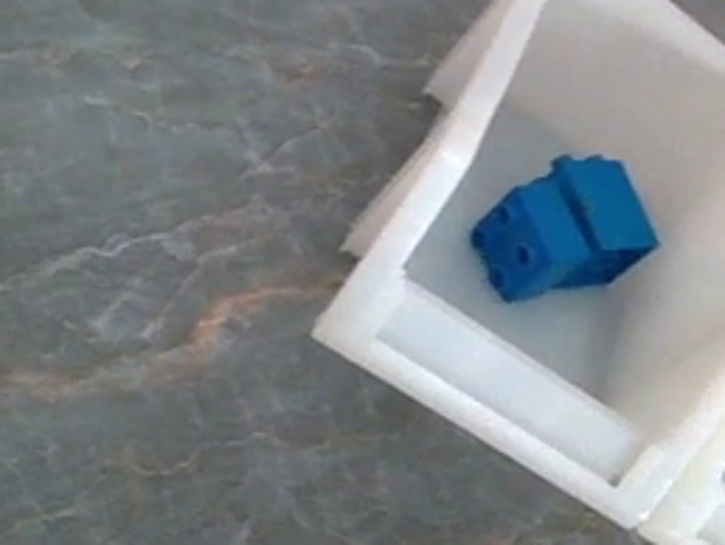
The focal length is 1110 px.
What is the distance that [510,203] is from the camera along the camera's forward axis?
384 mm

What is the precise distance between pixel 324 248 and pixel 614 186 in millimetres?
113

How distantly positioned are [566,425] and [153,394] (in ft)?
0.397

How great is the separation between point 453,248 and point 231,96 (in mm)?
93

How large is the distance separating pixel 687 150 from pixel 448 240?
0.375 feet

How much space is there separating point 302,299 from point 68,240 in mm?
72

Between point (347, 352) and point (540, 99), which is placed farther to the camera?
point (540, 99)

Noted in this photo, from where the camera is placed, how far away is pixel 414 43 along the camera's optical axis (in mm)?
448

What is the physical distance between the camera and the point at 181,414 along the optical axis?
1.059ft

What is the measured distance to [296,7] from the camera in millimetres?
427

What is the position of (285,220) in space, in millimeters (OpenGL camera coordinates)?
(-24, 17, -374)

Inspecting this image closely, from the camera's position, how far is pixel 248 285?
35.5 cm

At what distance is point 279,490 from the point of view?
324 mm

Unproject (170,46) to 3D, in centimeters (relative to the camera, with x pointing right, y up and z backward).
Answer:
(-6.3, 7.7, -38.8)

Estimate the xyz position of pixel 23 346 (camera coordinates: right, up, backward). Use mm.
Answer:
(-89, -20, -313)

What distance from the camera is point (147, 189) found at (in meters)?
0.356

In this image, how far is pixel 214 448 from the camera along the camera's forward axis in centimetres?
32.2

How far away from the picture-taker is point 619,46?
41.6cm

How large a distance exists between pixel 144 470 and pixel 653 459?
0.150 meters
